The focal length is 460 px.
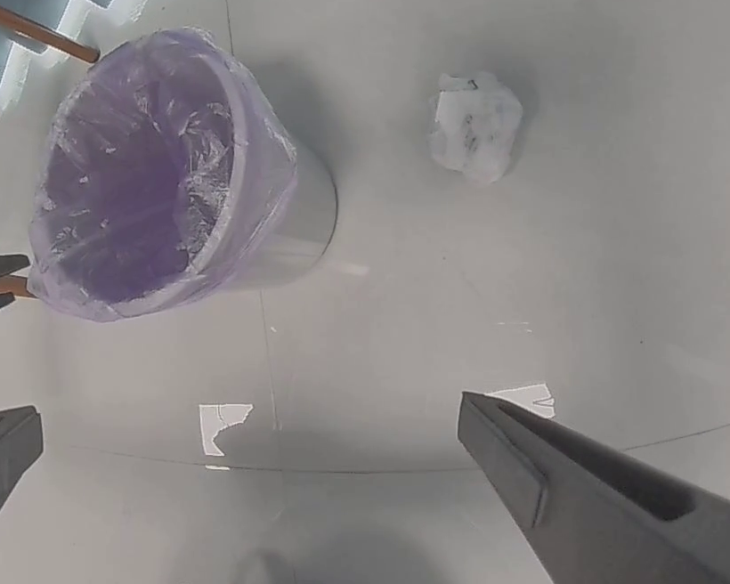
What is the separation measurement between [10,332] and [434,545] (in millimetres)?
767

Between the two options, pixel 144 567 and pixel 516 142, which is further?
pixel 144 567

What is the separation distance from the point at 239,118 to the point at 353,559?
1.551ft

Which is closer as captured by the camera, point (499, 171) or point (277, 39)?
point (499, 171)

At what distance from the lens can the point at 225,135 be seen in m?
0.286

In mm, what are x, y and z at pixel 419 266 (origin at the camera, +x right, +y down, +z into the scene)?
(56, -25, 485)

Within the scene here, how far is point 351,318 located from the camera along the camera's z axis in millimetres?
505

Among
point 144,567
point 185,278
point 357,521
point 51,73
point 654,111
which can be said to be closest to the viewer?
point 185,278

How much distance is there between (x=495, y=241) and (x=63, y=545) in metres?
0.811

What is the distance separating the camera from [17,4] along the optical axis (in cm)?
55.6

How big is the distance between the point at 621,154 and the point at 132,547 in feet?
2.587

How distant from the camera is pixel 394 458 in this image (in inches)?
19.31

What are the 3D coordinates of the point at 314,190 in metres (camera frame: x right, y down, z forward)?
(-0.048, -0.098, 0.442)

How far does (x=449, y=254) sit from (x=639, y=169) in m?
0.204

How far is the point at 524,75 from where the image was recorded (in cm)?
44.9

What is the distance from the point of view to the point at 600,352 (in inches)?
17.05

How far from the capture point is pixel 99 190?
35.6cm

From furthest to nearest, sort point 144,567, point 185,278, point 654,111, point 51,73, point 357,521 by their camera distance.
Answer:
point 51,73
point 144,567
point 357,521
point 654,111
point 185,278

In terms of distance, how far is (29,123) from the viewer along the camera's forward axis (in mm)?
699

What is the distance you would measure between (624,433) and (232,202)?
40.8 centimetres

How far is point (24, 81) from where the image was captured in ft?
2.337

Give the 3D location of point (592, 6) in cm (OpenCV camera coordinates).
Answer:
(26.0, -28.4, 42.4)
